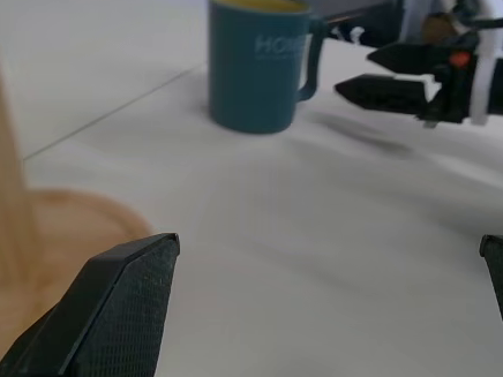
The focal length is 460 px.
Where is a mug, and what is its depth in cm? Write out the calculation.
Pixel: (258, 60)
Opposite edges: (208, 62), (302, 62)
Apparent size = 302 - 208 = 94 px
Real size ≈ 7.5 cm
Depth = focal length × real size / apparent size = 460 × 7.5 / 94 = 36.7 cm
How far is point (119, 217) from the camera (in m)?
0.251
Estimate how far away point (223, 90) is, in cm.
36.2
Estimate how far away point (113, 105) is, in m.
0.389
